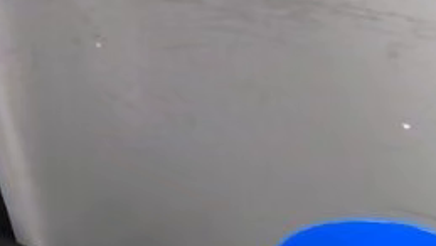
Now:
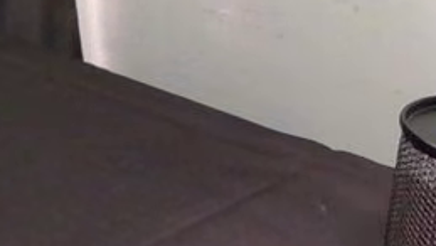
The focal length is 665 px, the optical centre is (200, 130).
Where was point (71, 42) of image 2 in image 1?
out of view
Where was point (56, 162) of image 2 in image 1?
out of view
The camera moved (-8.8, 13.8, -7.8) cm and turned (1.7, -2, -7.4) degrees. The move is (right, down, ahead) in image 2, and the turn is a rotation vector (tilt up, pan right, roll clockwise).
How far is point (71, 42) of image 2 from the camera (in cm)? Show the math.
Same point in image 1: out of view, so can't triangulate
Depth ≈ 103.7 cm
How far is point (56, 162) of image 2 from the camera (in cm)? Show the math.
Same point in image 1: out of view, so can't triangulate
Depth ≈ 46.2 cm
